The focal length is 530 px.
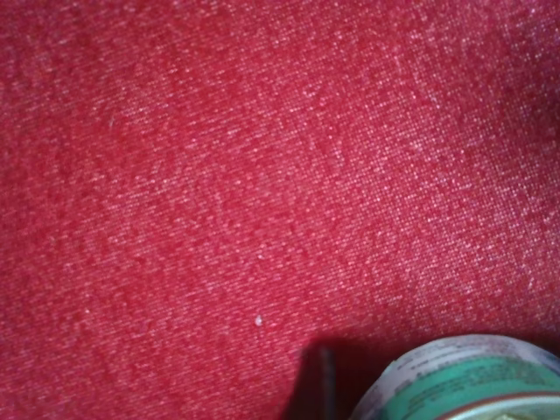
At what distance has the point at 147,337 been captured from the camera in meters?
0.120

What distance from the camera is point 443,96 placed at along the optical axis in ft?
0.359

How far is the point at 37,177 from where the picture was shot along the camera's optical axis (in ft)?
0.382

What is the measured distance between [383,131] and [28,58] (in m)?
0.076

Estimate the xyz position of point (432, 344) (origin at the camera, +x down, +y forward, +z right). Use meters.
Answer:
(0.028, 0.115, 0.032)

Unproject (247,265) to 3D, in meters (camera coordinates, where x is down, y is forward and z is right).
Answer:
(0.012, 0.117, -0.008)

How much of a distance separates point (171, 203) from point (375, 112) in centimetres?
4.8

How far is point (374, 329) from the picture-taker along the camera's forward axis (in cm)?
11.7

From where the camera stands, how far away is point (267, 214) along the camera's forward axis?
115 mm

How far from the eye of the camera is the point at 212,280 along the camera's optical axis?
0.387 feet

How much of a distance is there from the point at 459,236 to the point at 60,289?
0.290 feet

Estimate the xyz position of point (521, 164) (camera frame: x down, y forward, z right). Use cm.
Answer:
(-1.0, 11.1, 4.9)

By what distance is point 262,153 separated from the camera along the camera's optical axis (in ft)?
0.372

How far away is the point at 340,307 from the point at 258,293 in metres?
0.018

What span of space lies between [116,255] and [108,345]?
0.068ft

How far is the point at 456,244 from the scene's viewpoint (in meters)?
0.114

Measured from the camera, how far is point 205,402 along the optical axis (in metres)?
0.122

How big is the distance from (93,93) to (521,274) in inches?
3.88
